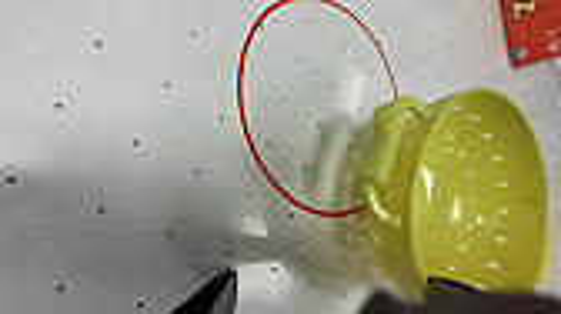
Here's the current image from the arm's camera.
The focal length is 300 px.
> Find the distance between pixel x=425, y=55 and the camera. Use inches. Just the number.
9.3
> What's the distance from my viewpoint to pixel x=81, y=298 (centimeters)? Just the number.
10.0
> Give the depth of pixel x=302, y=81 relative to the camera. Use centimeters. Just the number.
16.1
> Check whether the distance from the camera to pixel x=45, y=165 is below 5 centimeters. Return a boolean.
false
